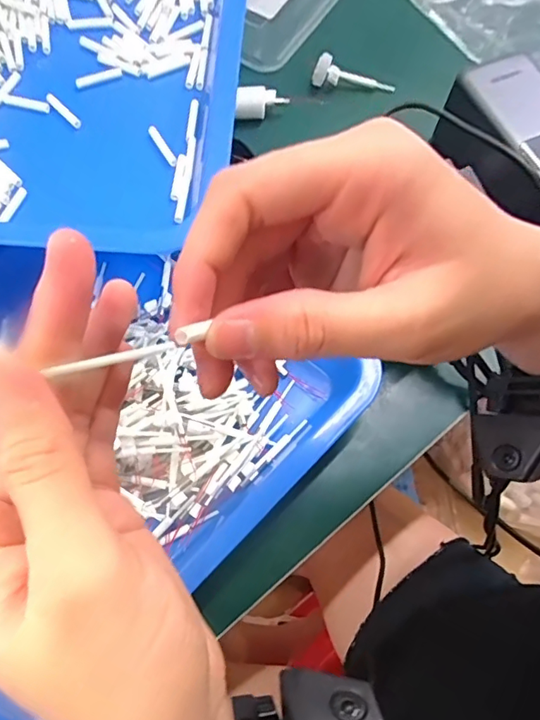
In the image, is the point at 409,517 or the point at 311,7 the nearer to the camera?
the point at 311,7

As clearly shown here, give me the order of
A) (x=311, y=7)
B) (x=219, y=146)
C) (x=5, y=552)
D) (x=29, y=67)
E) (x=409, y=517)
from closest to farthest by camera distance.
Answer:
(x=5, y=552) → (x=219, y=146) → (x=29, y=67) → (x=311, y=7) → (x=409, y=517)

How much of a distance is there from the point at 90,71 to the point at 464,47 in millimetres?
292

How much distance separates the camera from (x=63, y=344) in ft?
0.407

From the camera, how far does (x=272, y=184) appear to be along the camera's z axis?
14.5 cm

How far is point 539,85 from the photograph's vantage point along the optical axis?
16.31 inches

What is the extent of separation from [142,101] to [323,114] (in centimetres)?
16.8

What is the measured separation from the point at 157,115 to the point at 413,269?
253 millimetres

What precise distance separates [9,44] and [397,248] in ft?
1.112

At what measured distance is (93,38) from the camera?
1.229 ft

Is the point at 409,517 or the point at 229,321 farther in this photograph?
the point at 409,517

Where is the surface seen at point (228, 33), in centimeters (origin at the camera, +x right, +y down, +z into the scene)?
(-3.0, -19.2, 35.7)

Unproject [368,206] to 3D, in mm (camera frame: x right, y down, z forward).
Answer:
(25, -38, 151)

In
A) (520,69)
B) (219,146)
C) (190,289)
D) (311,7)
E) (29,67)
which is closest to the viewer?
(190,289)

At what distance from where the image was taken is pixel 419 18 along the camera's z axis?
469 millimetres

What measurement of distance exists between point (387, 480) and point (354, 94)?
322 mm

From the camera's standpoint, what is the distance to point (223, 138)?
314 mm

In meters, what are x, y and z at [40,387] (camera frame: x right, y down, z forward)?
(-0.056, 0.007, 0.116)

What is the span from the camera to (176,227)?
30.9 cm

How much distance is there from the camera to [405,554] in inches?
19.19

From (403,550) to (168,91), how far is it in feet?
1.410

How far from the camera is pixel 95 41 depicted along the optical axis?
1.222ft

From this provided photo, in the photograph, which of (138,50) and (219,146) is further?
(138,50)
